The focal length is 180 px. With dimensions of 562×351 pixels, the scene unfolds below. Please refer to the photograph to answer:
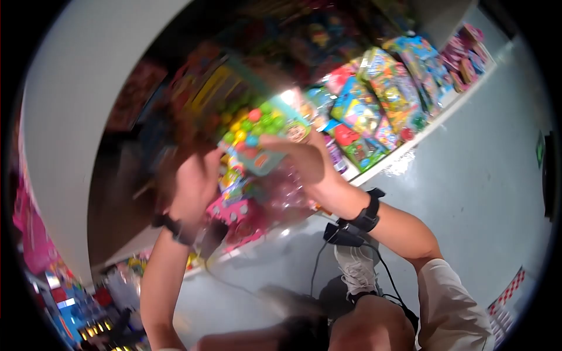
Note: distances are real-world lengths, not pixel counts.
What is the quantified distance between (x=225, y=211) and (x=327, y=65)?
44.2 centimetres

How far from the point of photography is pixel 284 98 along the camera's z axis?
23.9cm

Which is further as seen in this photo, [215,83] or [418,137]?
[418,137]

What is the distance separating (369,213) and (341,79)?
0.262 metres

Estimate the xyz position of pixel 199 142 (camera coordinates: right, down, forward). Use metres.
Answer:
(-0.135, -0.054, 0.264)

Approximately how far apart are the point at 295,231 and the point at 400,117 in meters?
0.430

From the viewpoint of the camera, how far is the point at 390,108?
295 millimetres

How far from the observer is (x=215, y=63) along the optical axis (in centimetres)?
19.9

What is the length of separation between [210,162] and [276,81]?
0.157m

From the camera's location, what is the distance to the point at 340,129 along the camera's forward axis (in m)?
0.343

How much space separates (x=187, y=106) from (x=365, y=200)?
290 mm

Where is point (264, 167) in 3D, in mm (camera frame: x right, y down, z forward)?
(-29, -13, 282)

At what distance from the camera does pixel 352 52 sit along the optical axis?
0.287 m

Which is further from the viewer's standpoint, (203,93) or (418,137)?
(418,137)

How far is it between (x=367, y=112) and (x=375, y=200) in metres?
0.192

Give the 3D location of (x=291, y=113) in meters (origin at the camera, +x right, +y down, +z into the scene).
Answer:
(0.011, -0.089, 0.244)

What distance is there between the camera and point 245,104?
8.64 inches

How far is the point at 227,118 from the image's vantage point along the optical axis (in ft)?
0.749

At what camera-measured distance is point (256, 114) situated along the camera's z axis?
0.227m

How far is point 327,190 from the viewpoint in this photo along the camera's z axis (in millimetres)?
232
